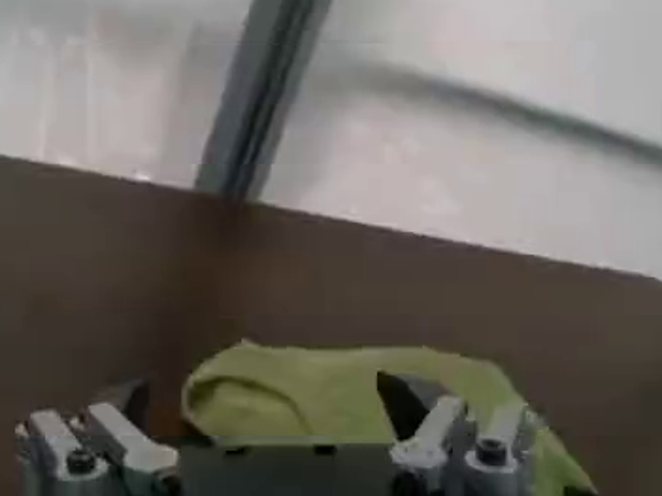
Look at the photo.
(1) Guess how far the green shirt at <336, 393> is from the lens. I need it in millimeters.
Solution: 438 millimeters
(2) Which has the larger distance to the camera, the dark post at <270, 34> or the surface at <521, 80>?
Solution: the surface at <521, 80>
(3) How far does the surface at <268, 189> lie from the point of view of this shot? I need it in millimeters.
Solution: 926 millimeters
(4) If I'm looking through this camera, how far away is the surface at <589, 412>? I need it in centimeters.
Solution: 58.7 centimeters
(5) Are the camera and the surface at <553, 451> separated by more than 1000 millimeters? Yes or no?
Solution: no
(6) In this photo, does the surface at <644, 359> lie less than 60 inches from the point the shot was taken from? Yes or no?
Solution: yes
